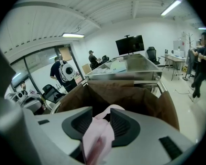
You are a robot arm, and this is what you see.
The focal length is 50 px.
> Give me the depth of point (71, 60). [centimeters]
277.1 centimeters
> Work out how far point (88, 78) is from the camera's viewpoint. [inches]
14.6 inches
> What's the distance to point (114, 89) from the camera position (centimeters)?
25.4 centimeters
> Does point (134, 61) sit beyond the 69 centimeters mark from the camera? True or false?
False
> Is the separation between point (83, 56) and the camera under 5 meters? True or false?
True
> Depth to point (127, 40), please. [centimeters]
175.7 centimeters
